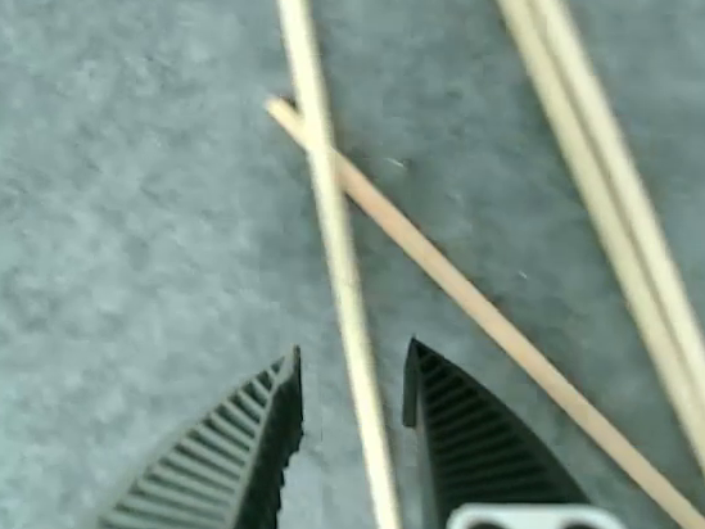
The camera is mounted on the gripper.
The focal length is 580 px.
Estimate the distance between the camera and the spot at pixel (211, 213). Use cm. Reply in plain English.
=> The spot at pixel (211, 213) appears at a camera distance of 13.8 cm.
How far would I have to move to get from the spot at pixel (410, 448) to the single wooden chopstick @ (334, 222) in a straight line in cm? Reply in plain English.
=> The distance of the spot at pixel (410, 448) from the single wooden chopstick @ (334, 222) is about 6.0 cm.
Distance of the single wooden chopstick @ (334, 222) from the lens in cm? Reply in plain English.
=> The camera sees the single wooden chopstick @ (334, 222) at a depth of 13.6 cm.
Give me the depth of the spot at pixel (398, 298). Use cm. Reply in plain English.
=> The range from the camera to the spot at pixel (398, 298) is 14.1 cm.
Which of the spot at pixel (123, 498) and the spot at pixel (99, 275) is at the front, depth-wise? Reply in plain English.
=> Weighing the spot at pixel (123, 498) against the spot at pixel (99, 275) for camera distance, the nearer is the spot at pixel (123, 498).
Work out how far the spot at pixel (211, 213) is from the spot at pixel (285, 512). Use cm. Reply in plain English.
=> The real-world distance between the spot at pixel (211, 213) and the spot at pixel (285, 512) is approximately 7.9 cm.
What depth would a depth sensor at the camera report for the spot at pixel (285, 512) in cm? Reply in plain English.
=> From the lens, the spot at pixel (285, 512) is about 15.0 cm away.
